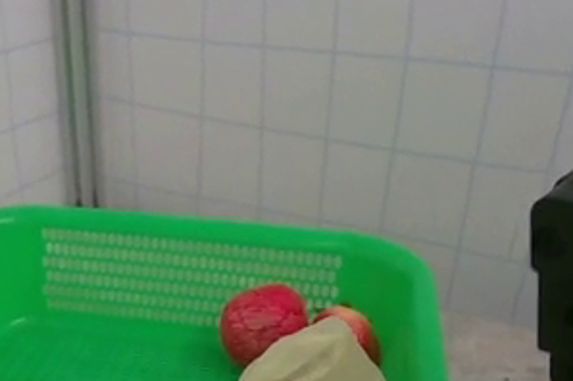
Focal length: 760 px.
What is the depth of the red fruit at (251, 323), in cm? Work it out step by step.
Real span ≈ 6.8 cm
Edge pixels: (223, 342), (299, 292)
Span in the image = √((299 − 223)² + (342 − 292)²) = 91 px
Depth = focal length × real span / span in the image = 760 × 6.8 / 91 = 56.8 cm
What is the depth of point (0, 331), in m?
0.626
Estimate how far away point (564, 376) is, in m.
0.192
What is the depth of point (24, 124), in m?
0.832
